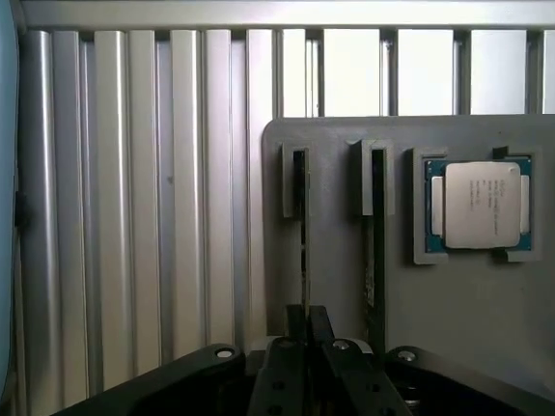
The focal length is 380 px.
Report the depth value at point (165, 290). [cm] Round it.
about 20 centimetres
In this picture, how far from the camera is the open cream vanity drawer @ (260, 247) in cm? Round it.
The camera can't see the open cream vanity drawer from here.
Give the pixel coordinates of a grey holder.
(466, 304)
